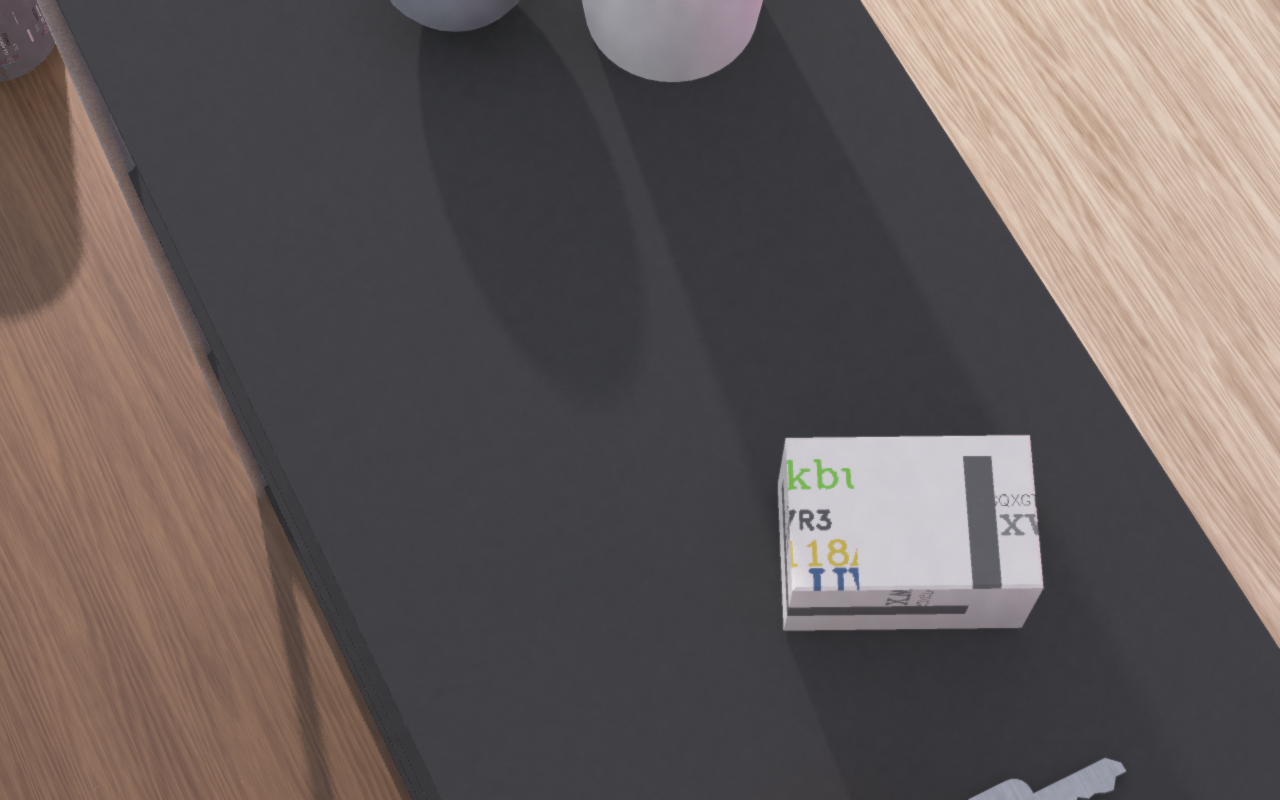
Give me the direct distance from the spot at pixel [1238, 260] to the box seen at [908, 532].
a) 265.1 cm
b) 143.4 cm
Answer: b
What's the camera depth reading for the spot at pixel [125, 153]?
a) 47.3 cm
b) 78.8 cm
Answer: b
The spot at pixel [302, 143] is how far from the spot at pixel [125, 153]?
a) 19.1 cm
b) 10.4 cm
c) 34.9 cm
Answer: a
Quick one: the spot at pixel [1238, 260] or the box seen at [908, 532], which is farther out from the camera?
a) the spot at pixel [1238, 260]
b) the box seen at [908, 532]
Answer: a
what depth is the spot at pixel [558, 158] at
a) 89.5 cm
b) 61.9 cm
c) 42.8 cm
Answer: b
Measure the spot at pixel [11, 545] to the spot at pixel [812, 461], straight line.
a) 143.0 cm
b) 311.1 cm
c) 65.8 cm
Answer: c
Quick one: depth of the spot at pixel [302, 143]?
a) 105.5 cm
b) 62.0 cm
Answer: b
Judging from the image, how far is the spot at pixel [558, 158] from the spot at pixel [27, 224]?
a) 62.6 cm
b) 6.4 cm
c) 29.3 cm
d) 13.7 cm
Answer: a
